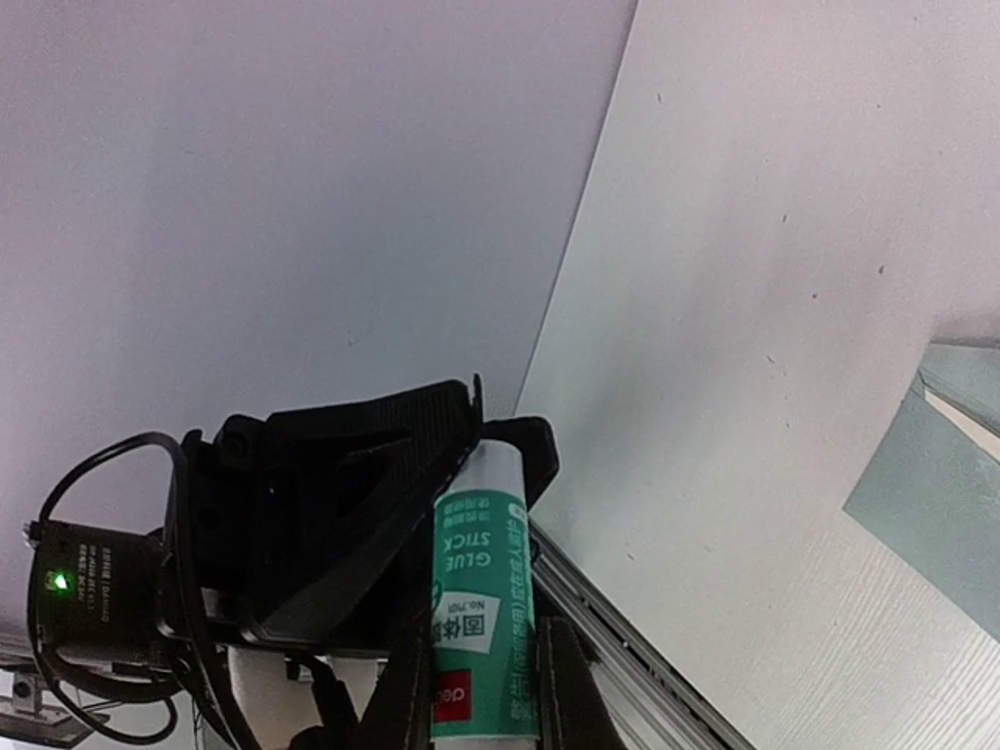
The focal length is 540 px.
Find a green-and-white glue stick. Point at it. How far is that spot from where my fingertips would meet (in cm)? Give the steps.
Where the fingertips would meet: pixel (485, 650), depth ≈ 9.3 cm
Green-and-white glue stick: pixel (485, 608), depth ≈ 8.8 cm
Forward = object depth - fingertip depth = 8.8 - 9.3 = -0.5 cm
Right of the fingertips ≈ 0.0 cm
Down from the fingertips ≈ -1.1 cm
Straight-line distance = sqrt(forward^2 + right^2 + down^2) = sqrt((-0.5)^2 + 0.0^2 + (-1.1)^2) = 1.2 cm
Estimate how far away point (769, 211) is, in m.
0.39
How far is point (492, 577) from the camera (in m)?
0.09
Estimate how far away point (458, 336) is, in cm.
62.3
